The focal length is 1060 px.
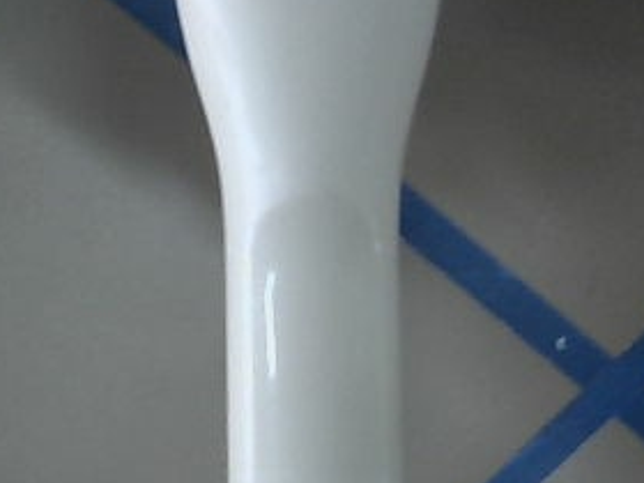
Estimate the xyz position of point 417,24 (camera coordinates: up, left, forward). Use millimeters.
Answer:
(29, -13, 142)

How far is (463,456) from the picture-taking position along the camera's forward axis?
0.248 m

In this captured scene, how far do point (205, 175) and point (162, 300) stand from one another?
30 mm

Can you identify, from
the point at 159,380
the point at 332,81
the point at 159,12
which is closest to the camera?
the point at 332,81

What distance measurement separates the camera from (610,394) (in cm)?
24.4

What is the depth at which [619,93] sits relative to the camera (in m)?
0.220

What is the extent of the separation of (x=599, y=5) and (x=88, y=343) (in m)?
0.128

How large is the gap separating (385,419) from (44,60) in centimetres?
11.1

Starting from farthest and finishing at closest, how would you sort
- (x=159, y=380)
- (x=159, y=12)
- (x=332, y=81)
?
(x=159, y=380), (x=159, y=12), (x=332, y=81)

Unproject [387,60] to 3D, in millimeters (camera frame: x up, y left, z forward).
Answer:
(24, -8, 139)

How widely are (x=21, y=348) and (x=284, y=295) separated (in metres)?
0.113

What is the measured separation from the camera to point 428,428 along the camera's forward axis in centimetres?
24.4

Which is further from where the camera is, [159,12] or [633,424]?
[633,424]

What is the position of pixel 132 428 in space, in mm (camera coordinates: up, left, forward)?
(-43, 43, 241)

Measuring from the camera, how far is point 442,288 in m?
0.233

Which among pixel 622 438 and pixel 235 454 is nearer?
pixel 235 454

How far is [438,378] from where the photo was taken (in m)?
0.240

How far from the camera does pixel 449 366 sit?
0.240 meters

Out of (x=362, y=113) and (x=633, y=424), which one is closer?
(x=362, y=113)

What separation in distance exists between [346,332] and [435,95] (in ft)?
0.300

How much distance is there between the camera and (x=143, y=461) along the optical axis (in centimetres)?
24.4

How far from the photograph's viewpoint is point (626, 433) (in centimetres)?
24.8

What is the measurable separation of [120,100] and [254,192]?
0.276 ft
